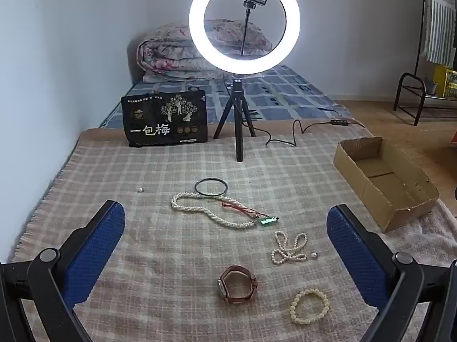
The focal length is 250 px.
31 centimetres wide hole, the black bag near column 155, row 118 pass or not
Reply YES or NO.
YES.
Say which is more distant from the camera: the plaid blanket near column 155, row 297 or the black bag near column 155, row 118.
black bag
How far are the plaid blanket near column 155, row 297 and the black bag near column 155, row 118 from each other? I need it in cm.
46.5
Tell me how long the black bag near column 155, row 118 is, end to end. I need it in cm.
23.2
